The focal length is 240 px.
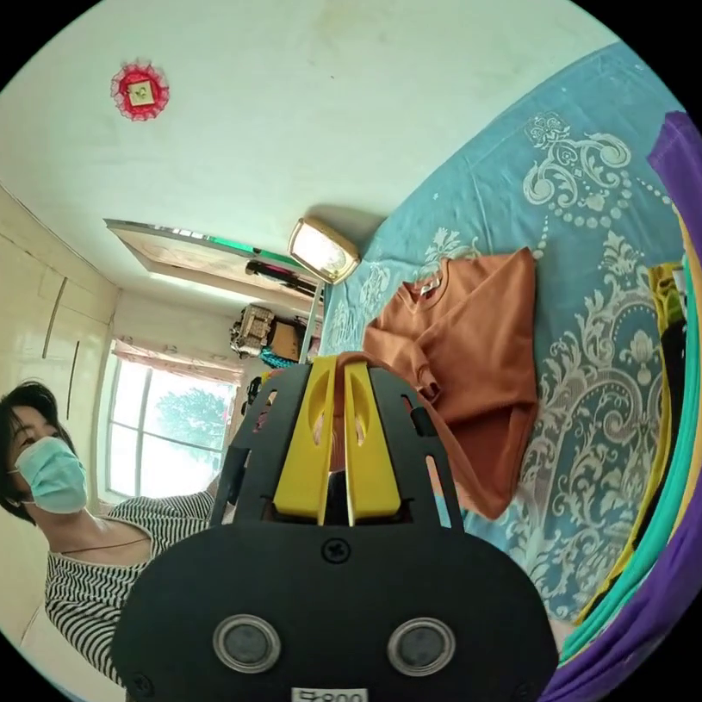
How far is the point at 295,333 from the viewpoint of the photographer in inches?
115.19

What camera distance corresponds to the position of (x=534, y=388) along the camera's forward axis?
291 millimetres

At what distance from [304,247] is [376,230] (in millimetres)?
432

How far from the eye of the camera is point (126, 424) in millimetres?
2669

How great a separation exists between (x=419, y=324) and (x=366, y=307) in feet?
1.454

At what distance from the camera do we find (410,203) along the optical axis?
31.58 inches

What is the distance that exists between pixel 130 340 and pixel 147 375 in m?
0.619

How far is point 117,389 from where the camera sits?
266.4 centimetres

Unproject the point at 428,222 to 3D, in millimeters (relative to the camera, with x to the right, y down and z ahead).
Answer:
(242, -394, 673)

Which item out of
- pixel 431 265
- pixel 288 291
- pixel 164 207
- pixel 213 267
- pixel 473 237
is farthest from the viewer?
pixel 288 291

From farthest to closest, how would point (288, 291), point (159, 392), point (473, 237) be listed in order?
point (159, 392), point (288, 291), point (473, 237)

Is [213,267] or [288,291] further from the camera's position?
[288,291]

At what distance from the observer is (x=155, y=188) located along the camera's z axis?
84.4 centimetres

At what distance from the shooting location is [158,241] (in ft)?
4.404

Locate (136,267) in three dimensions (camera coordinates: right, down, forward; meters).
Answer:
(-2.269, -0.940, 1.871)

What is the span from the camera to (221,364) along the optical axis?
3.084m

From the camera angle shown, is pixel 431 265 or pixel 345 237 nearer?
pixel 431 265

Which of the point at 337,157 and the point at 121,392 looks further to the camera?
the point at 121,392

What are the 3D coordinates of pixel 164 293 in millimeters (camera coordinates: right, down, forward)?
(-2514, -824, 2633)

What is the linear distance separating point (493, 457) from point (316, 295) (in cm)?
138.2

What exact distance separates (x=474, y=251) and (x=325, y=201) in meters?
0.758

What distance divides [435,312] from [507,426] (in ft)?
1.017

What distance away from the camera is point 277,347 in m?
2.814
